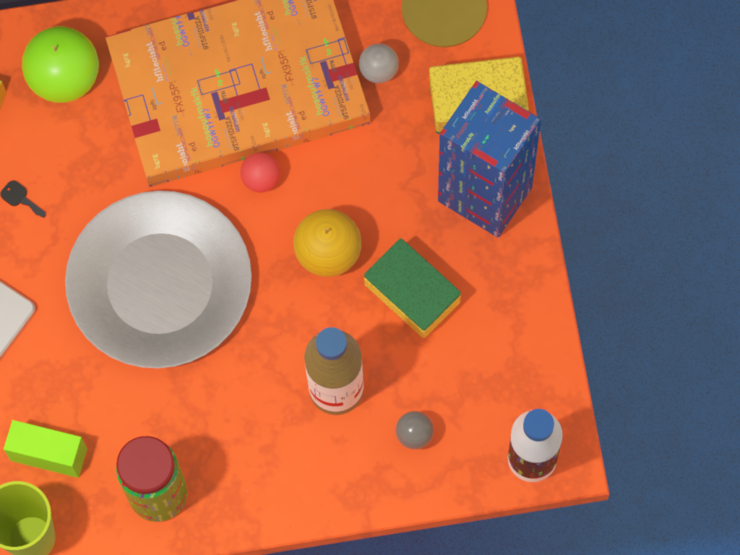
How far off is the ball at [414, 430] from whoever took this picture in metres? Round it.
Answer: 2.6m
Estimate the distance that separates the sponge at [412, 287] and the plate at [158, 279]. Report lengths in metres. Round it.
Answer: 0.3m
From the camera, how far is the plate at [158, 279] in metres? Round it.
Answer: 2.7m
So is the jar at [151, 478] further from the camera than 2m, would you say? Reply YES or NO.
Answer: YES
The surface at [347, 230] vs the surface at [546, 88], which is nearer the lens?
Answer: The surface at [347, 230]
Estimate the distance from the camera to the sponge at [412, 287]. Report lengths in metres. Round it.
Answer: 2.6m
